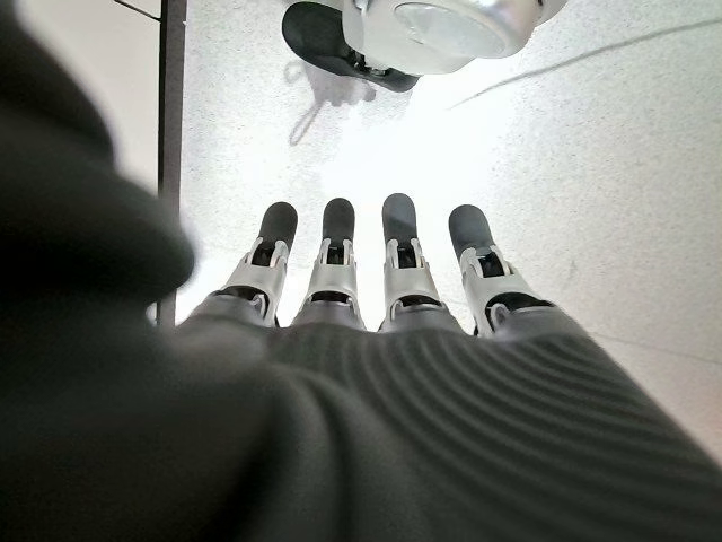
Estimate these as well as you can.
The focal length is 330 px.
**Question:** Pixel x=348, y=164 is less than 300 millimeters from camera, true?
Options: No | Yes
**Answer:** No

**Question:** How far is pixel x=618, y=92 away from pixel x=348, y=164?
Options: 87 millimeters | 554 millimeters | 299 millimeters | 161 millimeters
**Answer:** 299 millimeters

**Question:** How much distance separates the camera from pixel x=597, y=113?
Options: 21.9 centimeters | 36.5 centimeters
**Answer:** 36.5 centimeters

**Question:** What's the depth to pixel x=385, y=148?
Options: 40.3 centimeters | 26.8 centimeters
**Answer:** 40.3 centimeters

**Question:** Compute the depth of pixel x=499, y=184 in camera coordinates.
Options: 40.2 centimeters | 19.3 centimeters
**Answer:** 40.2 centimeters

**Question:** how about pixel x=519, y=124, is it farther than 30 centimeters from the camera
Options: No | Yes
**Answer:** Yes

